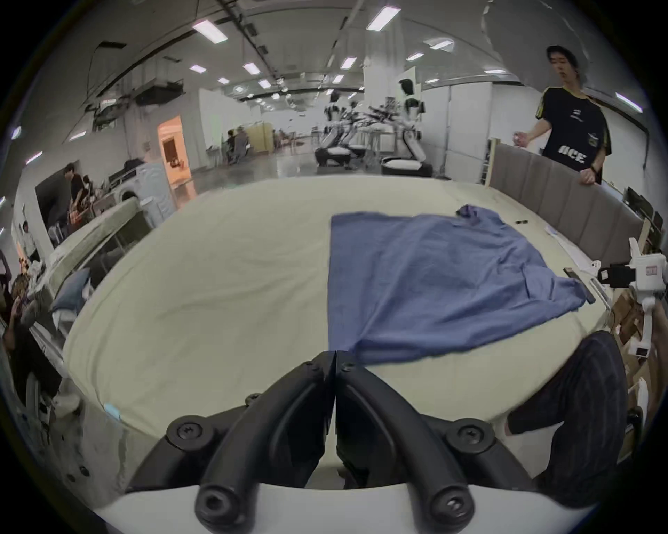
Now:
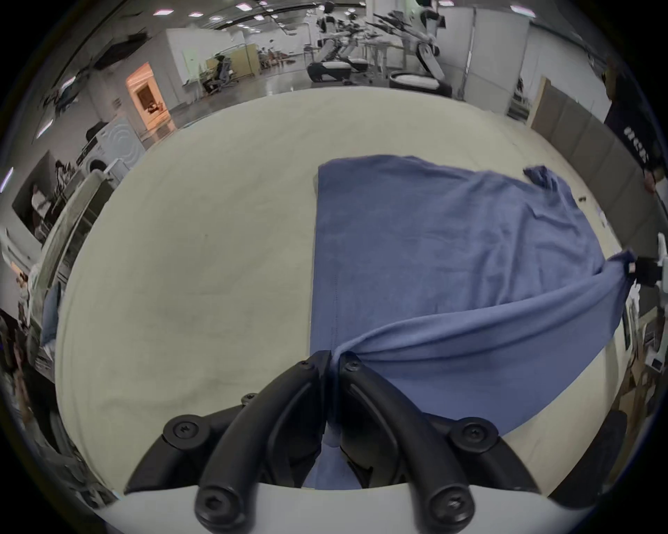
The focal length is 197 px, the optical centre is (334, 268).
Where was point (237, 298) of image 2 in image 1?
[299, 262]
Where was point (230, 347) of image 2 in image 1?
[296, 277]
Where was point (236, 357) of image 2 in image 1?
[299, 280]
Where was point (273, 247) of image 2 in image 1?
[316, 247]
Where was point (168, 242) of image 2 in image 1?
[249, 244]
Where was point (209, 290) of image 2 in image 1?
[283, 260]
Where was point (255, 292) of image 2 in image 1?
[308, 260]
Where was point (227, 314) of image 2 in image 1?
[294, 267]
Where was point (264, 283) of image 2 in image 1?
[313, 257]
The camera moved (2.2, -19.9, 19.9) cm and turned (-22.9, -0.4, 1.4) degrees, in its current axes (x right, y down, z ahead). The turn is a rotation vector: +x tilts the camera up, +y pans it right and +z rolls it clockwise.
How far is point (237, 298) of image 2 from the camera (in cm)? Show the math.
Same point in image 1: (299, 262)
Lens distortion: too large to triangulate
Depth by eye: about 17.7 cm
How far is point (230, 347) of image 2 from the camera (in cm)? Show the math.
Same point in image 1: (296, 277)
Lens distortion: too large to triangulate
Depth by eye: about 15.5 cm
